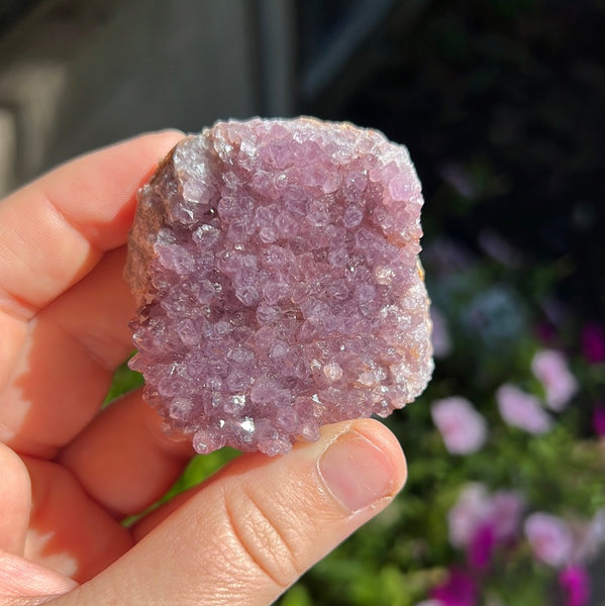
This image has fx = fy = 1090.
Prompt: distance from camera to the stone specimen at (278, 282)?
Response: Roughly 19 cm.

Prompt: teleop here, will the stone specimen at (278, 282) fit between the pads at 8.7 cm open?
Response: Yes

